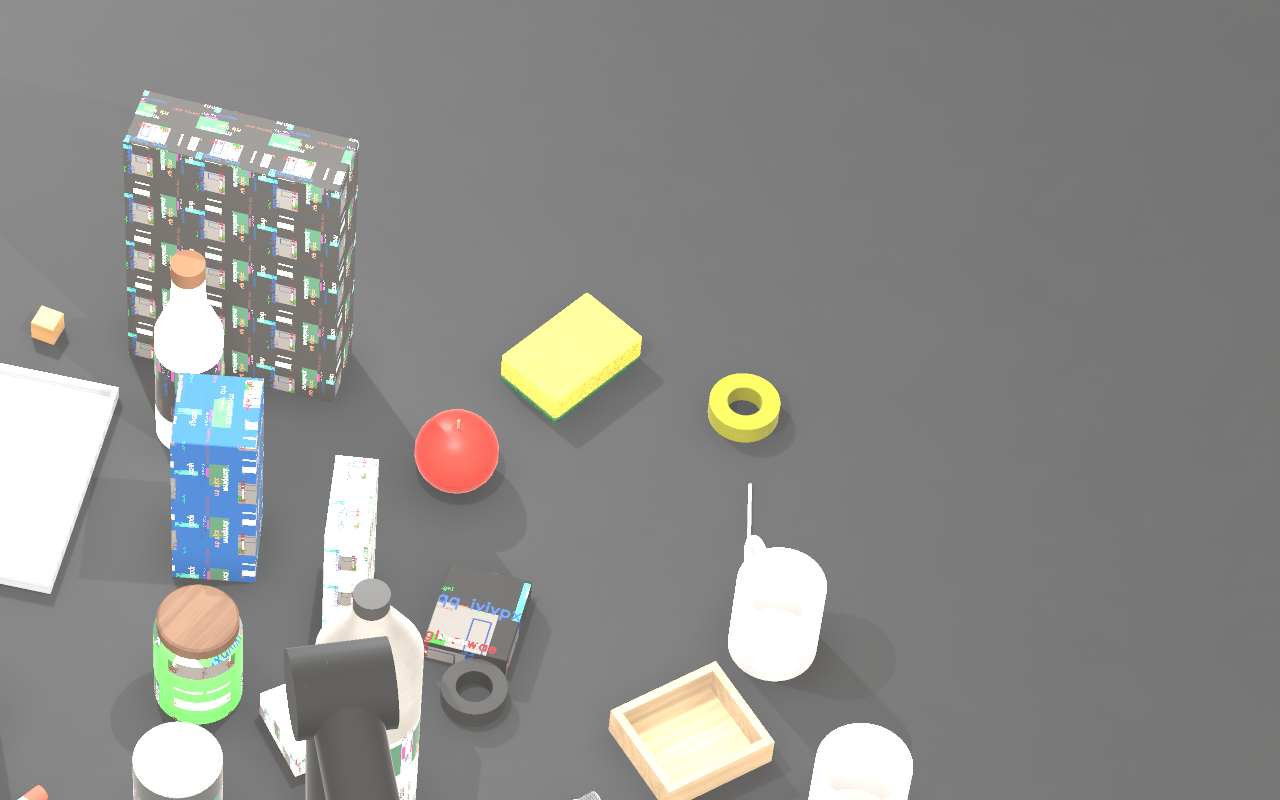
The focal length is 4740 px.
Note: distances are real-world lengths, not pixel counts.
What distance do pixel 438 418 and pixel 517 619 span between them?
0.668ft

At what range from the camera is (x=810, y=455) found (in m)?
4.260

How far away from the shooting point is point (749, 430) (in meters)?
4.250

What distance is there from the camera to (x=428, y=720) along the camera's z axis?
13.310ft

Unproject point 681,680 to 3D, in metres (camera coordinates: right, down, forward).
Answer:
(0.036, 0.240, 4.064)

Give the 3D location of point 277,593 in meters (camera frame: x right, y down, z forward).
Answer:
(-0.316, 0.168, 4.127)

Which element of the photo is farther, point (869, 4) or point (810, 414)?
point (869, 4)

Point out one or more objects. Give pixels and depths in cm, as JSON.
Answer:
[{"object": "mug", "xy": [776, 612], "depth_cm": 414.6}]

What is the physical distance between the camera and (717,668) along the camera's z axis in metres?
4.074

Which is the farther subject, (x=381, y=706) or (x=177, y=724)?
(x=177, y=724)

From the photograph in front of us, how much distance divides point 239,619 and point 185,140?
0.413 metres

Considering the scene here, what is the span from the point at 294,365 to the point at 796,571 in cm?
49.6

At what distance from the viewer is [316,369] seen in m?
4.226

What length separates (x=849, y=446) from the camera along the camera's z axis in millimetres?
4269

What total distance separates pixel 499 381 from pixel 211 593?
420 millimetres

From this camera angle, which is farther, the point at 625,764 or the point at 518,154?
the point at 518,154

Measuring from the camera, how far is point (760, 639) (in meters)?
4.062

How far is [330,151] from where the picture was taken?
4.053 m
